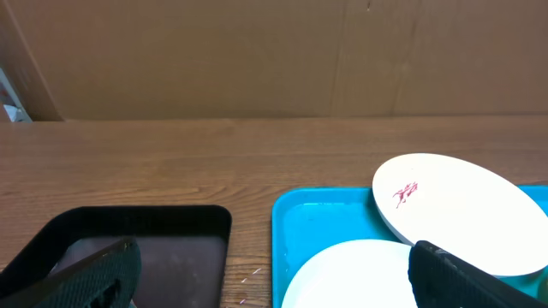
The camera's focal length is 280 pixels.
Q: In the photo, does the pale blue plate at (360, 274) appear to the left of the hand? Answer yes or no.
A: No.
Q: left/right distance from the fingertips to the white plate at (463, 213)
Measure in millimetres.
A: right by 232
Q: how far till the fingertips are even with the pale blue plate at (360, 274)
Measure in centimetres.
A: 11.7
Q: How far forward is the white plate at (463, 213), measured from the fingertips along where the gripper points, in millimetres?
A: 202
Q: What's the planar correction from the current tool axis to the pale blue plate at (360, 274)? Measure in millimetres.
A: right by 82 / down by 148
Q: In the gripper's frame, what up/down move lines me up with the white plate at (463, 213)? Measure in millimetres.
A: down by 142
